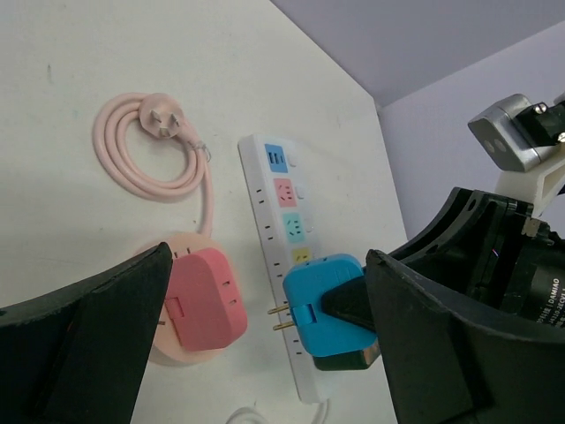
With y measured upward from the image's bottom edge, is the y of the plug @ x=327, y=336 greater than the y of the power strip? Answer: no
Turn the image a quarter turn anticlockwise: which of the power strip or the plug is then nearer the left-hand edge? Answer: the power strip
